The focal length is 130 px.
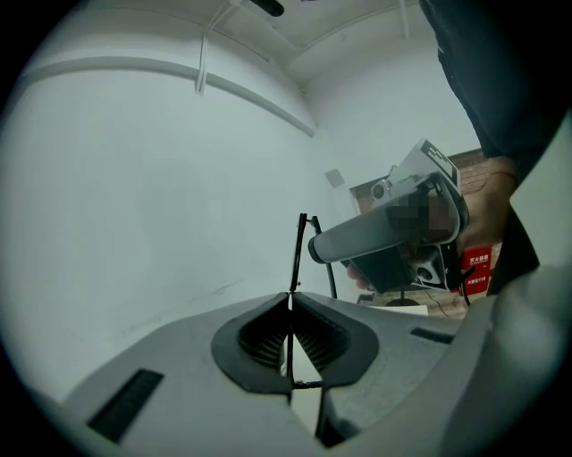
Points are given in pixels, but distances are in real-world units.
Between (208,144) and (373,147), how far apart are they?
5.114 ft

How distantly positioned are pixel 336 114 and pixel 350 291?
2094mm

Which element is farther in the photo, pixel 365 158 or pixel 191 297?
pixel 365 158

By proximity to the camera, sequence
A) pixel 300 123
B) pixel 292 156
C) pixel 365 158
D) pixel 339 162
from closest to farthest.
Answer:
pixel 292 156, pixel 300 123, pixel 365 158, pixel 339 162

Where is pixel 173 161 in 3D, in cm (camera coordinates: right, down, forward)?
(-40.7, -23.9, 37.1)

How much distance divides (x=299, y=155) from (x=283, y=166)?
0.32 metres

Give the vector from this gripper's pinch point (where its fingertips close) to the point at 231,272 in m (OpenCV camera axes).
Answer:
(-0.218, 0.116, 0.357)

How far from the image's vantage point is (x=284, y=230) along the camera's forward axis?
0.74 m

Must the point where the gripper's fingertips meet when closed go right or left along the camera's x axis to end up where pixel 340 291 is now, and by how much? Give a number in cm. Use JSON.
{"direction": "right", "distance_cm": 46.0}

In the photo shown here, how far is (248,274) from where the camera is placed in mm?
520

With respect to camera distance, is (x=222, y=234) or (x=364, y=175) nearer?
(x=222, y=234)

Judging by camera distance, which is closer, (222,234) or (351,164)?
(222,234)

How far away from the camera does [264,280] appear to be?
1.874 feet

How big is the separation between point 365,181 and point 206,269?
5.157 feet

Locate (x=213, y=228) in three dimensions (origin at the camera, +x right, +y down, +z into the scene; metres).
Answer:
(-0.269, 0.002, 0.453)

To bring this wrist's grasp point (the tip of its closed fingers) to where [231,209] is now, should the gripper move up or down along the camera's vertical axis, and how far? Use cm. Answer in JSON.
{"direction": "up", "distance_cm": 12.7}

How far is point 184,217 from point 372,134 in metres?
1.82

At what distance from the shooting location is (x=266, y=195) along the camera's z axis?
690 millimetres

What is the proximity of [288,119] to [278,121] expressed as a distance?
0.559 ft

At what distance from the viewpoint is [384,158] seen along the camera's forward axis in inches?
45.87

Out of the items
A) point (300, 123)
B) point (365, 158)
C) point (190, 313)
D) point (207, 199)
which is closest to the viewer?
point (190, 313)

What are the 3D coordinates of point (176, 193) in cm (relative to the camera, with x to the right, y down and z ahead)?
(-37.2, -11.5, 37.2)

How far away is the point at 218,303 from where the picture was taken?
0.40 meters

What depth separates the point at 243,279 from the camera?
0.50 meters

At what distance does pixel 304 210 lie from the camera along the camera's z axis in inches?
36.56

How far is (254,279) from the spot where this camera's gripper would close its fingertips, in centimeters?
47.7

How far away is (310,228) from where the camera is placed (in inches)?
36.90
